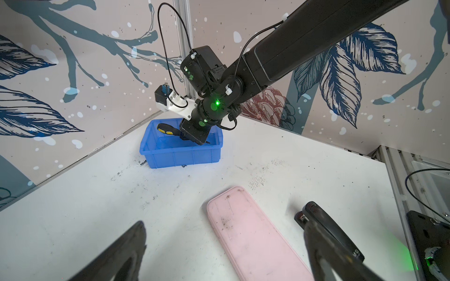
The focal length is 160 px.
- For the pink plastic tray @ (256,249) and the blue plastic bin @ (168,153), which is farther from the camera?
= blue plastic bin
